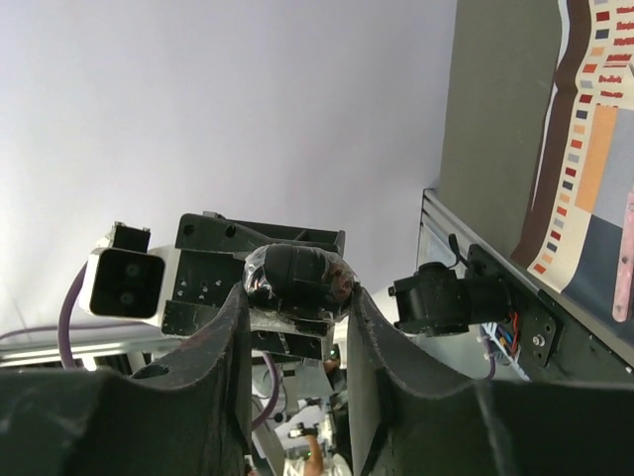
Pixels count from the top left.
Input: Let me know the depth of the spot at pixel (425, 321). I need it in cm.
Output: 46.8 cm
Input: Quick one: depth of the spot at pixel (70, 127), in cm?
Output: 63.2 cm
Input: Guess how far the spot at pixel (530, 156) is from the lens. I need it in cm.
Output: 45.1 cm
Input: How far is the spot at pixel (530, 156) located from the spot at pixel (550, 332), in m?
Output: 0.203 m
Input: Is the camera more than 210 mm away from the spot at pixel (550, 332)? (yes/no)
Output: yes
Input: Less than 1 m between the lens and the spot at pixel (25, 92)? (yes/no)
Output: yes
